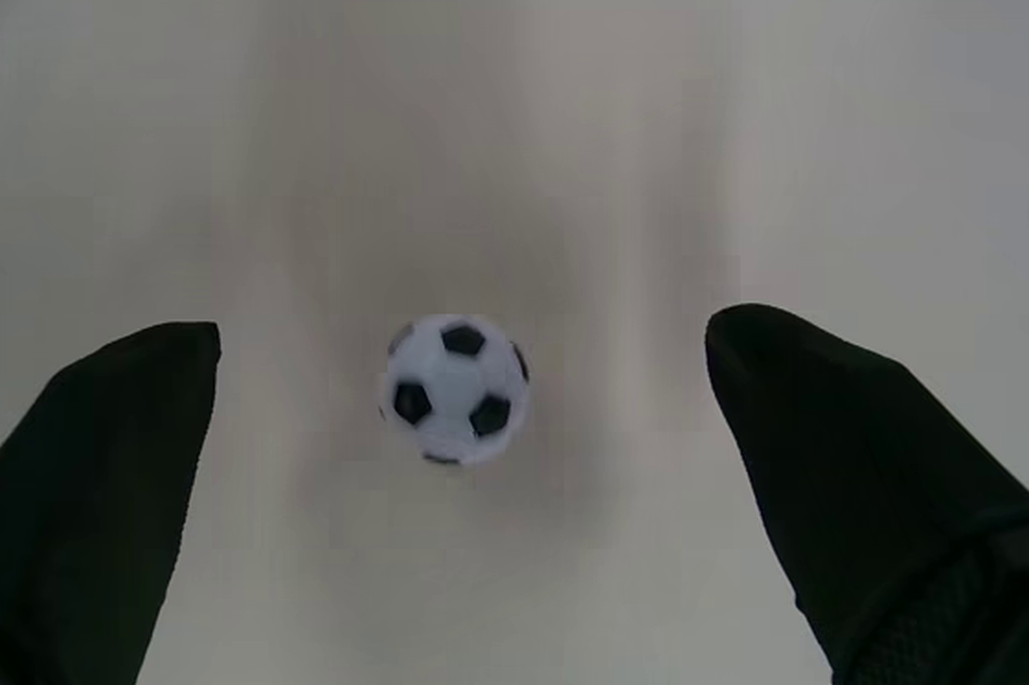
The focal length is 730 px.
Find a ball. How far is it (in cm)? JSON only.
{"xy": [456, 388], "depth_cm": 9.9}
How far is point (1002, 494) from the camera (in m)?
0.060
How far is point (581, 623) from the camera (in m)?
0.107
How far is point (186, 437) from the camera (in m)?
0.087
